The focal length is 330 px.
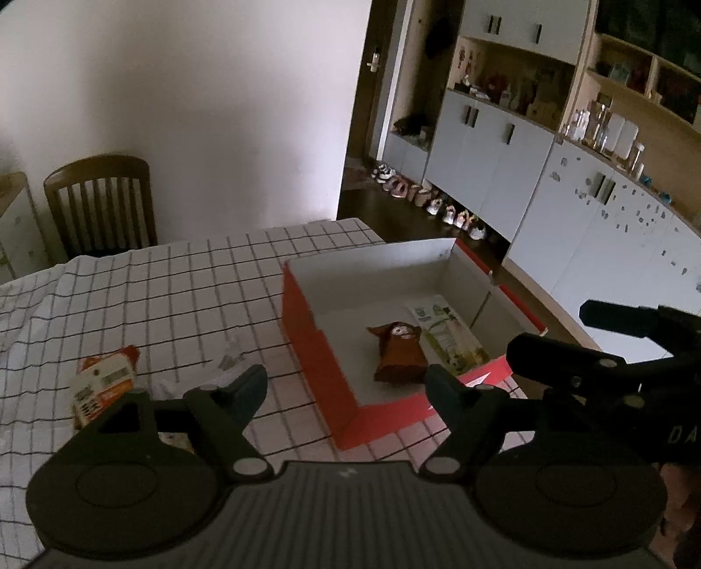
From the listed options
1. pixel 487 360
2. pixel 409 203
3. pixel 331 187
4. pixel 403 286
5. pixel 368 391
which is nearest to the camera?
pixel 368 391

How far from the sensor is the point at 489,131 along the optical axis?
1853 mm

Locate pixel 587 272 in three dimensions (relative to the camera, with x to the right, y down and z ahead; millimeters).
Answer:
(1357, -110, 1491)

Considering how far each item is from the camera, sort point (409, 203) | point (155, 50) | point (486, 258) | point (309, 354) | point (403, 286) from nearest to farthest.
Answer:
point (309, 354) < point (403, 286) < point (155, 50) < point (486, 258) < point (409, 203)

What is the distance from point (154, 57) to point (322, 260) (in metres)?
0.940

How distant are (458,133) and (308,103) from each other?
4.869 feet

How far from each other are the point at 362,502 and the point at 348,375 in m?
0.362

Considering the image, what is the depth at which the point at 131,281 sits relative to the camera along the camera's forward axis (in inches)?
18.16

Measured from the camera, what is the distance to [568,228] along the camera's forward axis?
1538 mm

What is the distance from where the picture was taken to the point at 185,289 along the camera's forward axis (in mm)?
472

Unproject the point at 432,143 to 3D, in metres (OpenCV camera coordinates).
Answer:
(0.676, -1.180, 2.360)

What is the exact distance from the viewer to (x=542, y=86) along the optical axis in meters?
1.607

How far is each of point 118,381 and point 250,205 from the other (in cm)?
108.3

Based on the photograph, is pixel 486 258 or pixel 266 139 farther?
pixel 486 258

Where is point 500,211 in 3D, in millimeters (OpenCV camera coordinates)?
(1019, -539, 1968)

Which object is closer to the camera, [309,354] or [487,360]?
[309,354]

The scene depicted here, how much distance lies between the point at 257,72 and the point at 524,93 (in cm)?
191.0

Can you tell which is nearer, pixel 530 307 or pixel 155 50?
pixel 155 50

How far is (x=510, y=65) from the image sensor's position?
1.772 meters

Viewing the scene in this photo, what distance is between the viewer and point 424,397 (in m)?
0.294

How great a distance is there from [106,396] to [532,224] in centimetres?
211.6

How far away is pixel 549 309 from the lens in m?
1.770

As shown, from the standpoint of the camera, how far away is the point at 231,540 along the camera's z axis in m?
0.039
